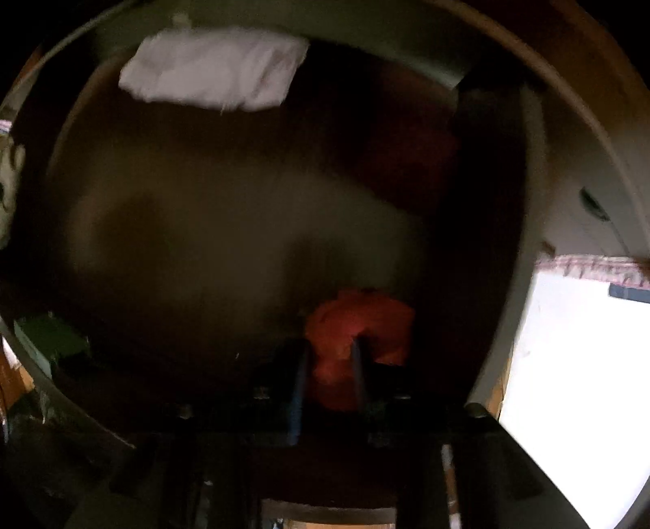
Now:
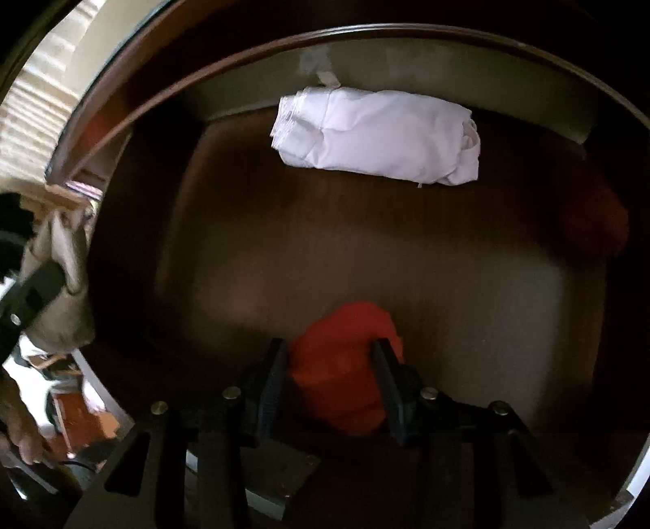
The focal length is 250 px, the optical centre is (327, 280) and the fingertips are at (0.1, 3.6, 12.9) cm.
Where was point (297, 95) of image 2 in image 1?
[156, 35]
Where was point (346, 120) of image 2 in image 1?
[179, 55]
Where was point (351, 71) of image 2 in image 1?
[206, 10]
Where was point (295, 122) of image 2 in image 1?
[141, 60]
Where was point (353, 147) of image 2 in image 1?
[177, 79]
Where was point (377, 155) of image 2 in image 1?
[194, 84]
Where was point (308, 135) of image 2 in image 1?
[147, 71]
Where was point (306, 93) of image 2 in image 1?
[162, 33]
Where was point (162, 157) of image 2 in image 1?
[57, 94]
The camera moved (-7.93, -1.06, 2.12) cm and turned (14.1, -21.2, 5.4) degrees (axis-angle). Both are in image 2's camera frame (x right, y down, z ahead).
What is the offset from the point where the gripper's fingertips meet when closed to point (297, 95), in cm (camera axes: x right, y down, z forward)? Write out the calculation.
Match in image 1: (156, 35)
Lens distortion: too large to triangulate
Depth ≈ 14.4 cm
Right of the camera ≈ -2.2 cm
Down from the camera ≈ -13.4 cm
Offset = (right, down, depth) − fingertips = (-2.2, -13.4, 14.4) − (0.1, 3.6, 12.9) = (-2.3, -17.0, 1.5) cm
Between the fingers? no
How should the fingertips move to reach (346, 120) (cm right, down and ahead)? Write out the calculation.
Match in image 1: (179, 55)
Lens distortion: too large to triangulate
Depth ≈ 13.8 cm
Right of the camera ≈ 1.3 cm
Down from the camera ≈ -10.3 cm
Offset = (right, down, depth) − fingertips = (1.3, -10.3, 13.8) − (0.1, 3.6, 12.9) = (1.2, -13.9, 0.9) cm
Between the fingers? no
